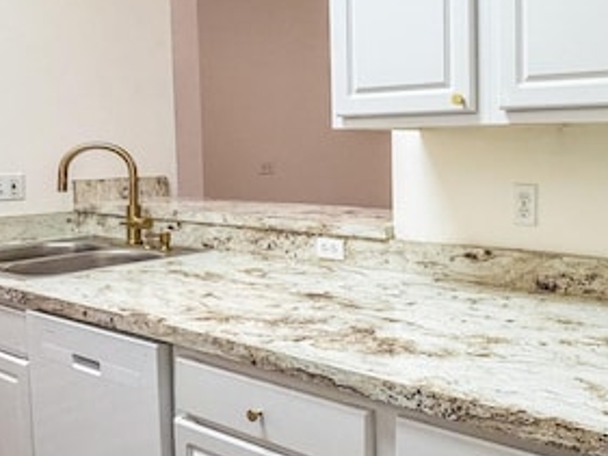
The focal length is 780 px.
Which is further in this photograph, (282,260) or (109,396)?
(282,260)

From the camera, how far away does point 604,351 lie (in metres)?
1.28

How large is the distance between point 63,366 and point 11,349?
14.3 inches

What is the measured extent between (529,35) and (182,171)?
477 cm

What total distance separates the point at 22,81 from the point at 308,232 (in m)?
1.52

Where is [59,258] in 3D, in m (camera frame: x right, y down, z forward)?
(-0.85, 0.12, 3.00)

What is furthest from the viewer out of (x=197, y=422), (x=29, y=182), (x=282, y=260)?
(x=29, y=182)

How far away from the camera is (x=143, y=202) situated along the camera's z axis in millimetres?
3377

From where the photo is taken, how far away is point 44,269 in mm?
2849

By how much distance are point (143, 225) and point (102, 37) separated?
3.29ft

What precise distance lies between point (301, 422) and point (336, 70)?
87 cm

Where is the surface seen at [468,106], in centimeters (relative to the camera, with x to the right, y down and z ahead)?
(34, -25, 160)

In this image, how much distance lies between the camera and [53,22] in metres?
3.42

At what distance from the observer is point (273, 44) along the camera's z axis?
7.09 m

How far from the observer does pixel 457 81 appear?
1607 mm

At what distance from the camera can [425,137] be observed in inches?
80.9

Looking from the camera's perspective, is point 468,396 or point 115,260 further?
point 115,260

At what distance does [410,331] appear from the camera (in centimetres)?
150

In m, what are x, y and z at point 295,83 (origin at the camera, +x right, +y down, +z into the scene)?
(-0.04, -1.31, 7.34)

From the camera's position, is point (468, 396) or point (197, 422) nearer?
point (468, 396)

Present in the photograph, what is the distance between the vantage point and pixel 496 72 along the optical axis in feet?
5.09

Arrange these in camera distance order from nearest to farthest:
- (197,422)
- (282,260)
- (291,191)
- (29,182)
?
(197,422) → (282,260) → (29,182) → (291,191)

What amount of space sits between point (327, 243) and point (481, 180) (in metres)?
0.59
